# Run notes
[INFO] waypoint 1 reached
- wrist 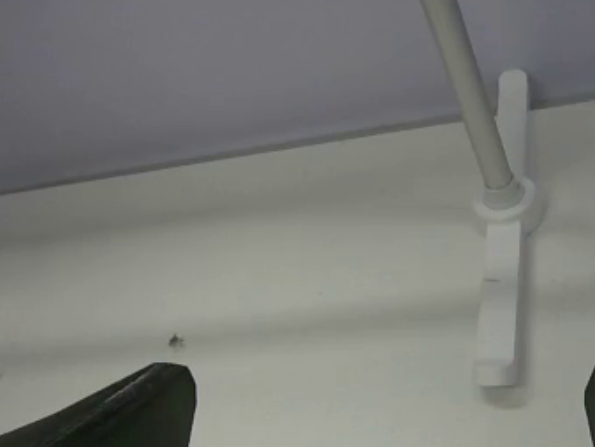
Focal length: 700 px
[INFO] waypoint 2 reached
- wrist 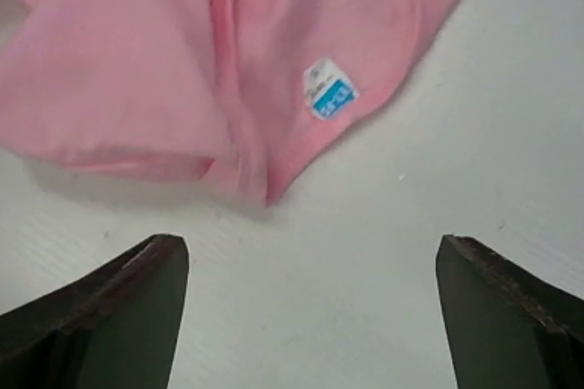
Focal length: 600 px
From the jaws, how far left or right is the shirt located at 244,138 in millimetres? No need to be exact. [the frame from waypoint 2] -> 31 to the left
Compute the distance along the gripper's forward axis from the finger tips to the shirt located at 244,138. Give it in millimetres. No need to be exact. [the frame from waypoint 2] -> 107
